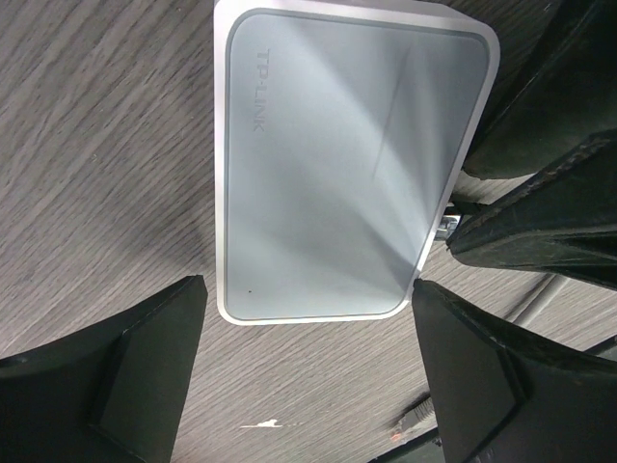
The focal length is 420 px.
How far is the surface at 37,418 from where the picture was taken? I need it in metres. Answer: around 0.060 m
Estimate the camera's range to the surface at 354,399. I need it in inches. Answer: around 9.3 in
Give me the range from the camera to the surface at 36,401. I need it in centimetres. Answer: around 6.0 cm
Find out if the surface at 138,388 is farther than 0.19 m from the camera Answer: no
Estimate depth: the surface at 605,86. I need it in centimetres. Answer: around 9.5 cm
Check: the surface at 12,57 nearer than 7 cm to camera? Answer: no
